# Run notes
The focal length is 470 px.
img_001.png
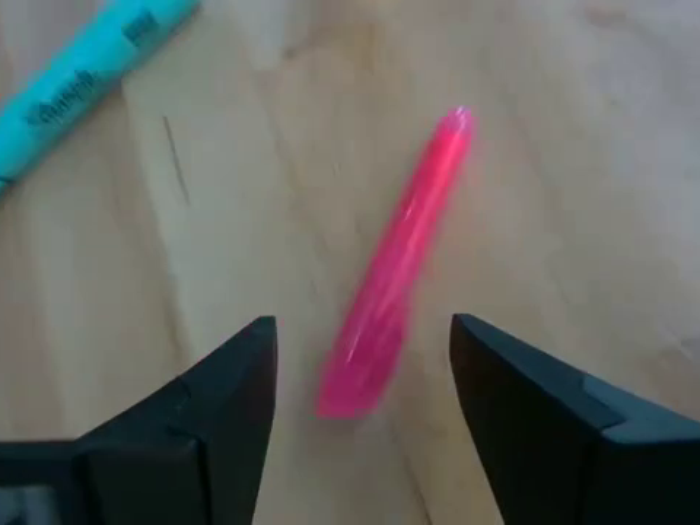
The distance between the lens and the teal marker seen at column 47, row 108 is 15.2 centimeters.
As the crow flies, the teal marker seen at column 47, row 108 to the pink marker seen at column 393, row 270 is 12.7 centimeters.
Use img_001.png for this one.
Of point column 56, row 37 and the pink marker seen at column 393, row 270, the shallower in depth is the pink marker seen at column 393, row 270.
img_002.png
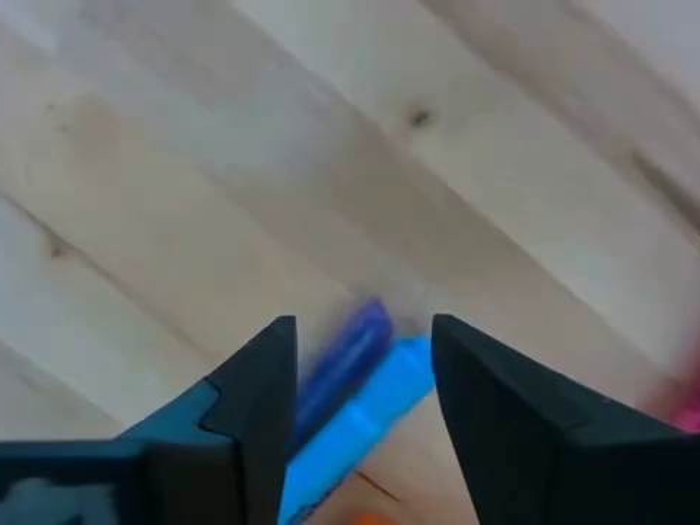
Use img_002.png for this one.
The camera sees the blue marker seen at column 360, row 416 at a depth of 15.9 centimeters.
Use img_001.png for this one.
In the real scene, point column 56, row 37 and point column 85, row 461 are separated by 20.1 centimeters, point to point.
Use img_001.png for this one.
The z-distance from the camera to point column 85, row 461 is 3.3 centimeters.
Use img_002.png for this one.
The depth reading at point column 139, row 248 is 15.0 centimeters.
